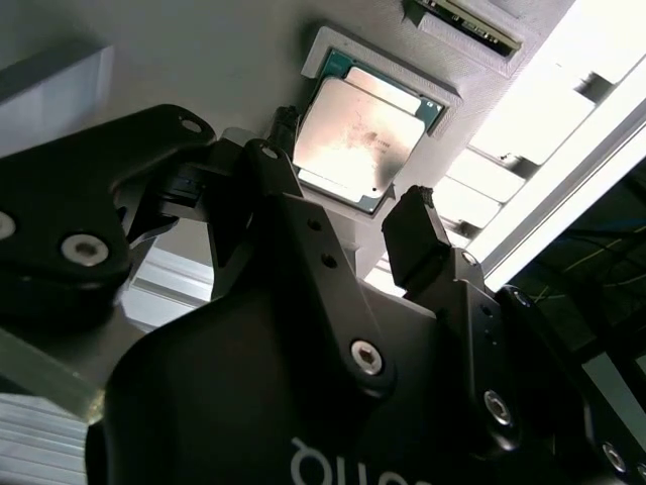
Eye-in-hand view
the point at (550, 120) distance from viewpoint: 0.167 metres
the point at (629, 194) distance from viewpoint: 1.085 metres
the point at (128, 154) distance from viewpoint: 0.086 metres
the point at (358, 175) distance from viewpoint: 0.162 metres
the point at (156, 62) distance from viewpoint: 0.151 metres
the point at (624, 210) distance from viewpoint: 1.116 metres
